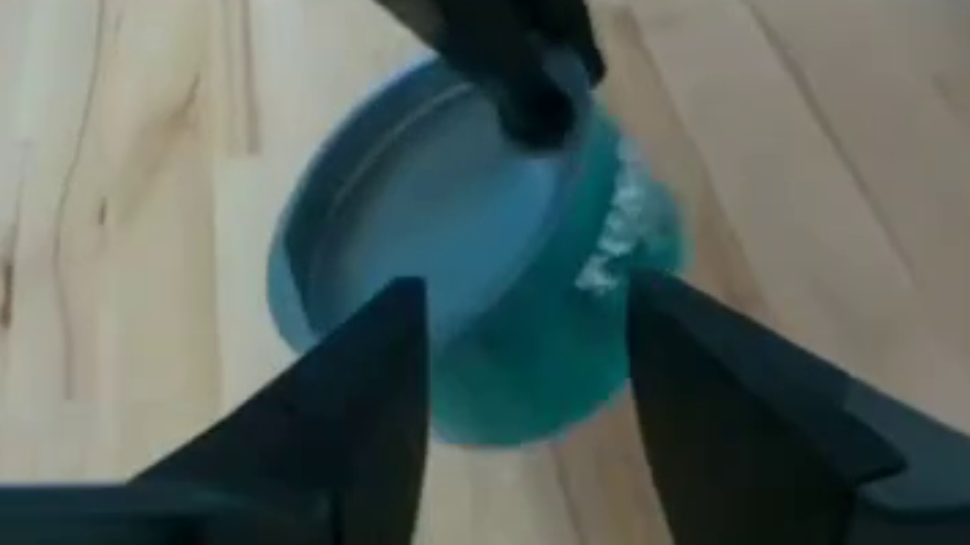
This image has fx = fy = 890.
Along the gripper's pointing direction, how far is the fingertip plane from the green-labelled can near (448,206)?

6.5 centimetres.

